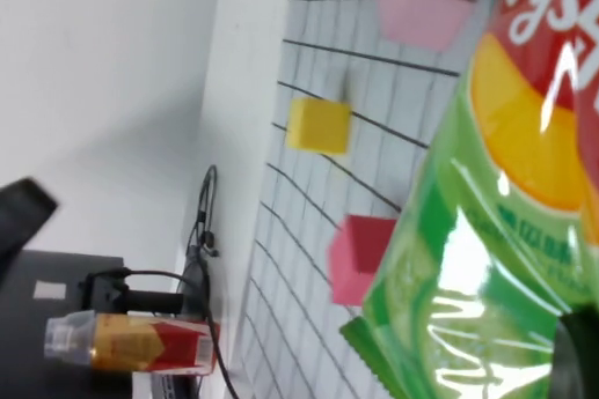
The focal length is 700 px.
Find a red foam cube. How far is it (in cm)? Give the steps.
Position in the image: (362, 239)
Opposite edges: (335, 301), (370, 217)
Apparent size = sqrt((370 - 335)**2 + (301 - 217)**2) = 91 px
True size ~ 5.1 cm
Depth = focal length * true size / apparent size = 700 * 5.1 / 91 = 39.2 cm
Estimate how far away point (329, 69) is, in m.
0.51
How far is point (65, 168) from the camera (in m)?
1.26
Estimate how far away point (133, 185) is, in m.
1.31
